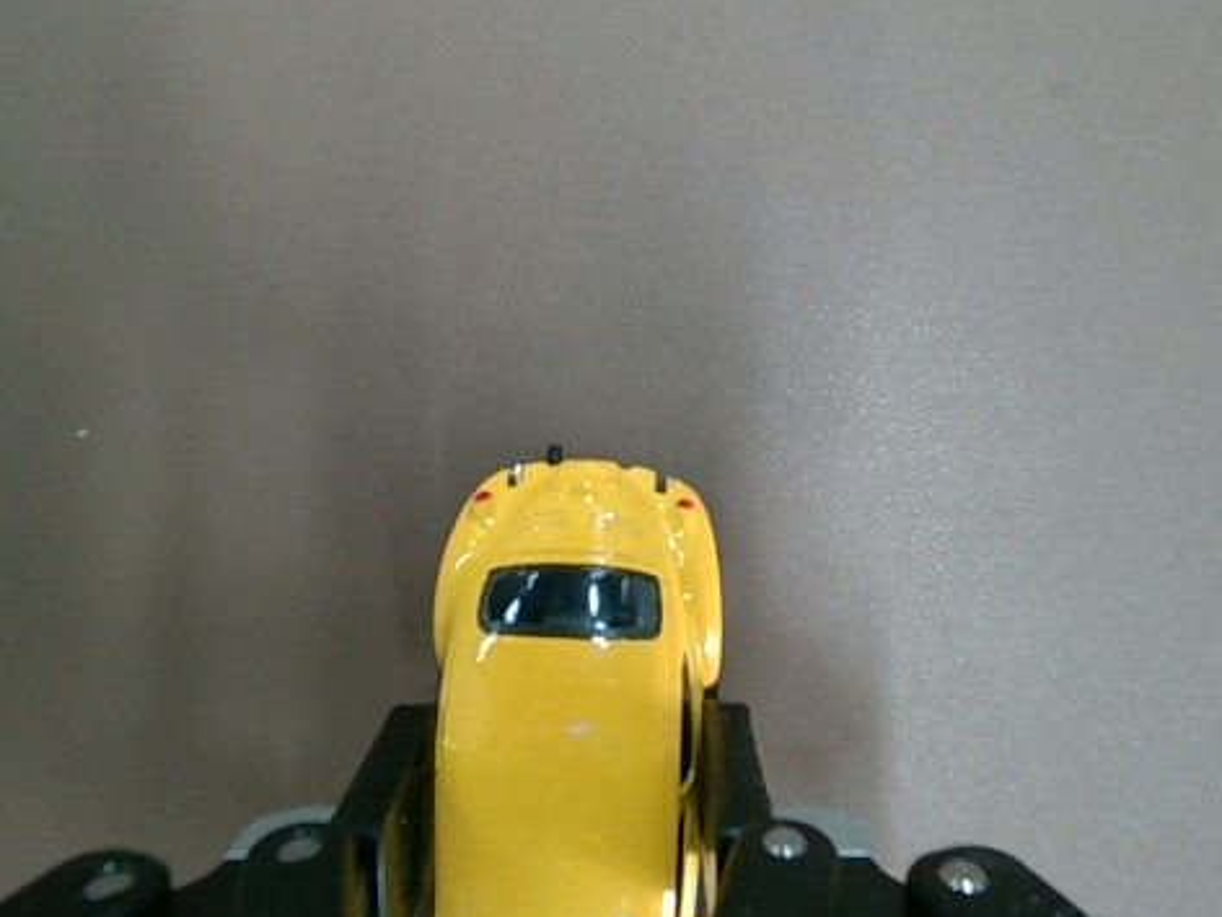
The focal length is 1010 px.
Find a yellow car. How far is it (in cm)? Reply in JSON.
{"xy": [578, 628], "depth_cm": 13.6}
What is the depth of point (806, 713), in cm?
16.8
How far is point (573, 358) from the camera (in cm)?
17.7
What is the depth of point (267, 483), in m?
0.177
